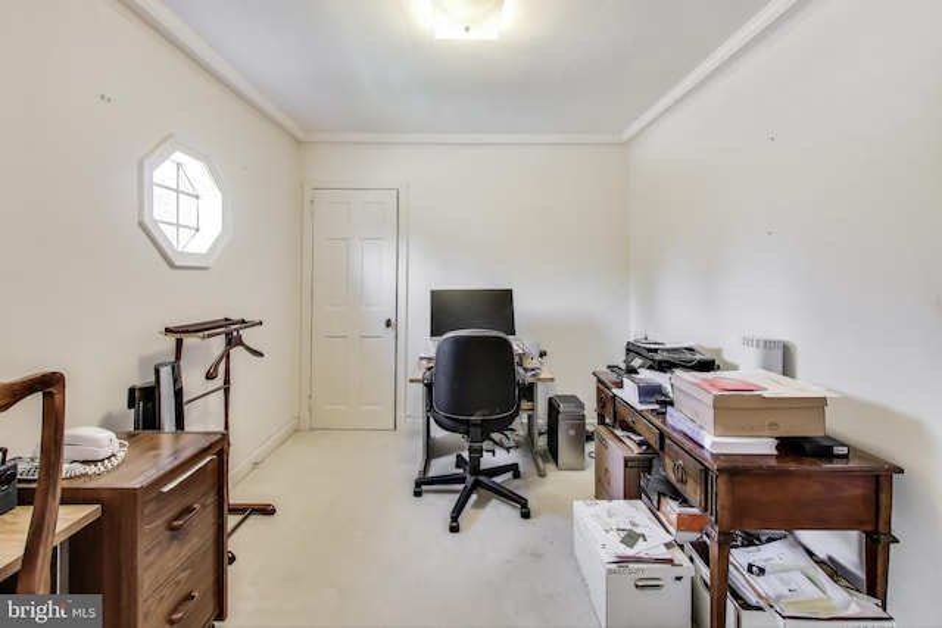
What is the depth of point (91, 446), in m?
1.241
